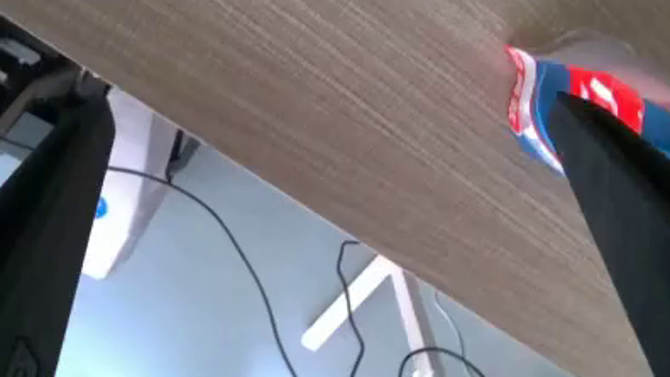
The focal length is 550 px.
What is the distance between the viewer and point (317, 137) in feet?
0.934

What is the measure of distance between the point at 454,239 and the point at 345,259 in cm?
107.5

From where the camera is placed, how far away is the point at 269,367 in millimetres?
1554

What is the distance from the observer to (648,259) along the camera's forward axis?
99 millimetres

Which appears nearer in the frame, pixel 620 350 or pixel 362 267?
pixel 620 350

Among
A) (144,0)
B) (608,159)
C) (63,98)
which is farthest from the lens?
(63,98)

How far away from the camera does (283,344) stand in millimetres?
1502

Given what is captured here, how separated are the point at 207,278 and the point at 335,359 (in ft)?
1.430

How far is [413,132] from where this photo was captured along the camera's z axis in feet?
0.942

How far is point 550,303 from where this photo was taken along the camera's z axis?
0.357 metres

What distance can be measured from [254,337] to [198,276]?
0.248 meters

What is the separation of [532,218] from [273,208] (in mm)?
1008

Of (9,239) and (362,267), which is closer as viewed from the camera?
(9,239)

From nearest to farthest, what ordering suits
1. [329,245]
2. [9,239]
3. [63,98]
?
[9,239] → [63,98] → [329,245]

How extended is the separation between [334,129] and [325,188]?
0.117 feet

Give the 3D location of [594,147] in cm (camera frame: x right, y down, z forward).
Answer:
(5.1, -0.8, 11.4)

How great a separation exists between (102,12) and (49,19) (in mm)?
26

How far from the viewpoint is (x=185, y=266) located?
1.357m

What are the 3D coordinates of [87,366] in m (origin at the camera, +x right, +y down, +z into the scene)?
(-0.668, 0.479, 1.464)

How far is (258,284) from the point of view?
1.405 meters

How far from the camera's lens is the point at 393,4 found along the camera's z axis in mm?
252

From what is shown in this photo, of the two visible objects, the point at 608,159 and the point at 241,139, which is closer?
the point at 608,159

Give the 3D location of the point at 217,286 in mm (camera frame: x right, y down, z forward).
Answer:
(-301, 248, 1403)
